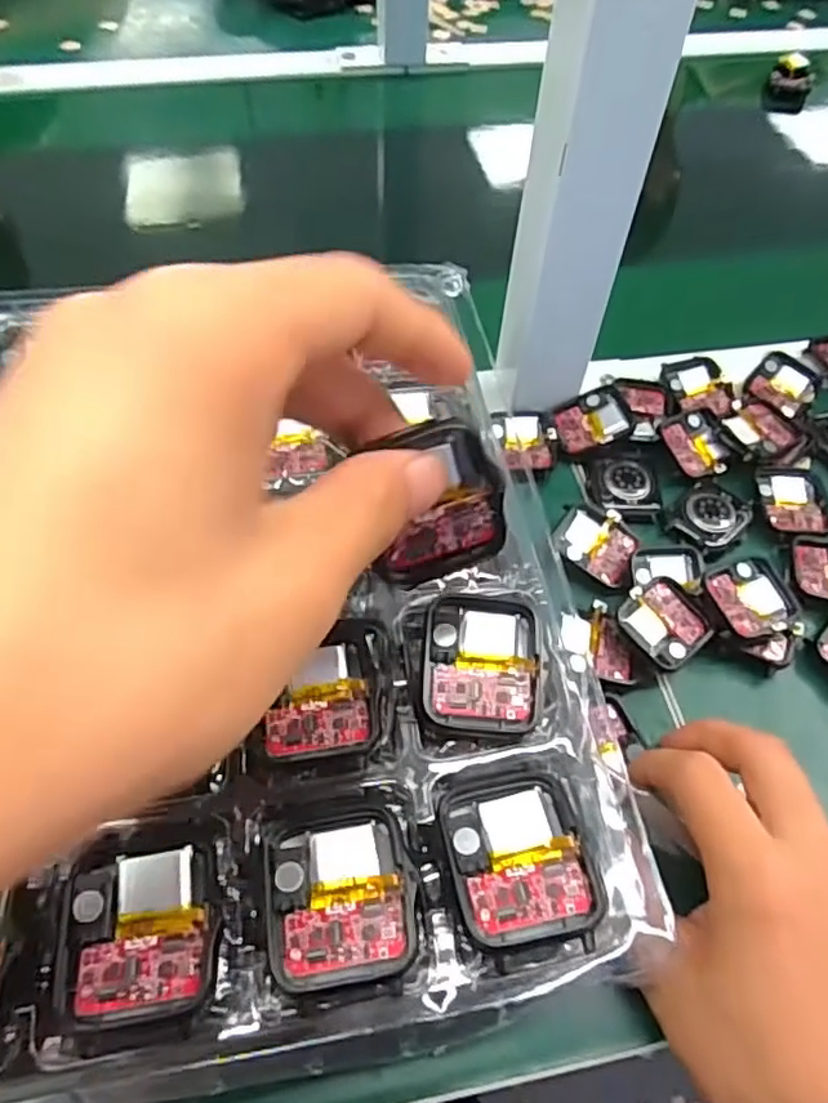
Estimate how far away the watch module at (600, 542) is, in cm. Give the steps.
Edges: (554, 530), (629, 570)
Physical size ≈ 4.2 cm
Apparent size = √((629 - 554)² + (570 - 530)²) = 85 px
Focal length ≈ 730 px
Depth = focal length × physical size / apparent size = 730 × 4.2 / 85 = 36.1 cm
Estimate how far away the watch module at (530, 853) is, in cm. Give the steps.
Edges: (499, 778), (537, 943)
Physical size ≈ 4.5 cm
Apparent size = √((537 - 499)² + (943 - 778)²) = 169 px
Depth = focal length × physical size / apparent size = 730 × 4.5 / 169 = 19.4 cm
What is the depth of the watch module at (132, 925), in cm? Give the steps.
Edges: (140, 854), (140, 1021)
Physical size ≈ 4.1 cm
Apparent size = 1021 - 854 = 167 px
Depth = focal length × physical size / apparent size = 730 × 4.1 / 167 = 17.9 cm
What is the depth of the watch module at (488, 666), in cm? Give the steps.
Edges: (480, 600), (480, 733)
Physical size ≈ 4.1 cm
Apparent size = 733 - 600 = 133 px
Depth = focal length × physical size / apparent size = 730 × 4.1 / 133 = 22.5 cm
